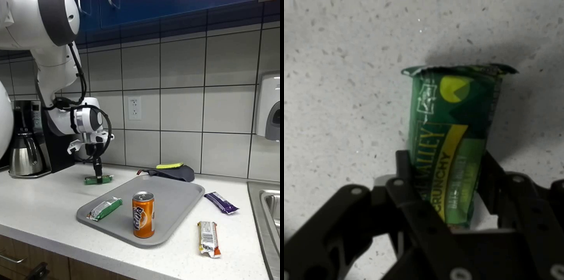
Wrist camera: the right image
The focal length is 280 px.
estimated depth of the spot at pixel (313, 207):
0.185 m
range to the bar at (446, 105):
0.133 m
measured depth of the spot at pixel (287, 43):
0.141 m
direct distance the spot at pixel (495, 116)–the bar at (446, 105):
0.051 m
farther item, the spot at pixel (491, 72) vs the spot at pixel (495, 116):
The spot at pixel (495, 116)
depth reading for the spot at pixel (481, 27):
0.151 m
